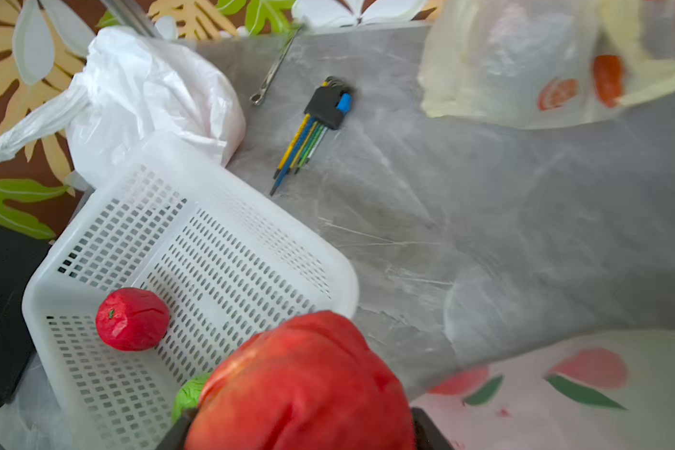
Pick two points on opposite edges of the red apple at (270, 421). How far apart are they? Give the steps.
Actual span ~ 5.3 cm
Edge pixels: (194, 421), (413, 421)
Span in pixels = 413 - 194 = 219 px
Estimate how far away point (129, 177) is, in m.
0.42
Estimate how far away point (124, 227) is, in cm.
44.3
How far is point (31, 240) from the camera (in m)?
0.47
